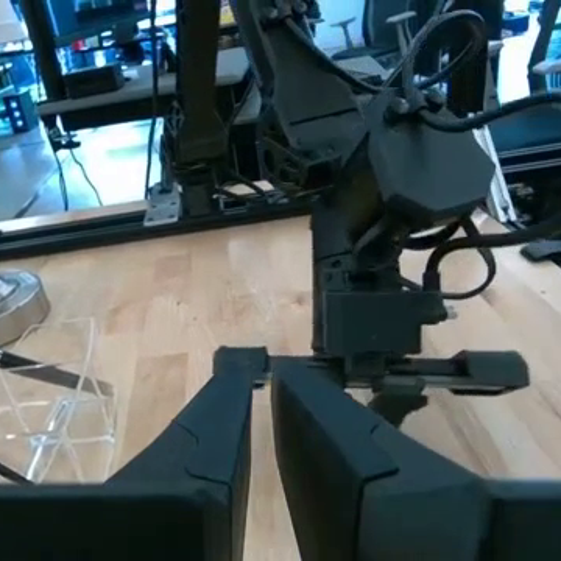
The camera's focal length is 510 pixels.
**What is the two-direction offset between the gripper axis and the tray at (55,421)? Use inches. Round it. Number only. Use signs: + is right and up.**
(-5, -8)

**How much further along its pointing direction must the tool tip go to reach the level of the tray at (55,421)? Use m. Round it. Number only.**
0.26

